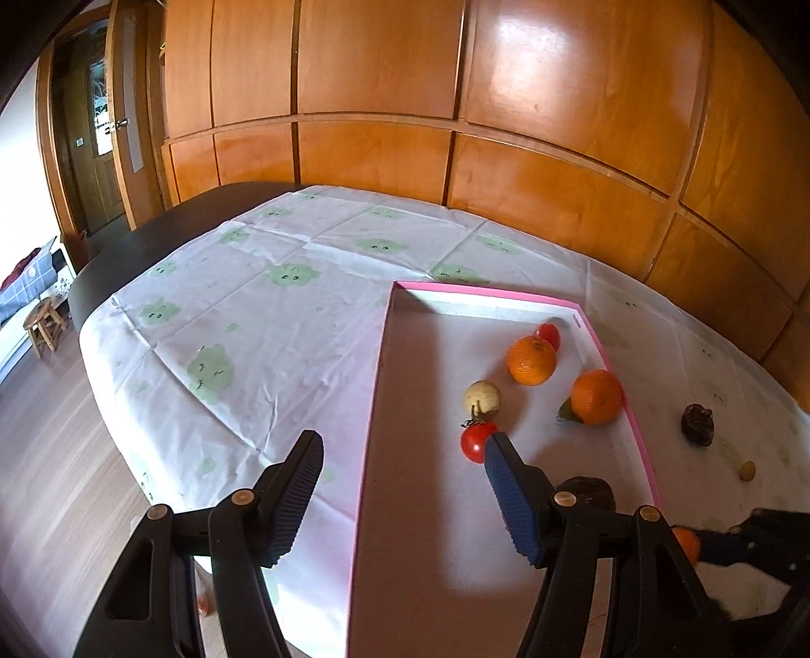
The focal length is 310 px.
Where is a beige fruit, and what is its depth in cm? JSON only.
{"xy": [482, 398], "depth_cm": 19.4}
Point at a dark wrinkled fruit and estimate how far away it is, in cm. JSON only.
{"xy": [595, 492], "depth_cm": 14.3}
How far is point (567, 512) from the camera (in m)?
0.066
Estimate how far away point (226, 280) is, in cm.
32.0
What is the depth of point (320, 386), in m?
0.223
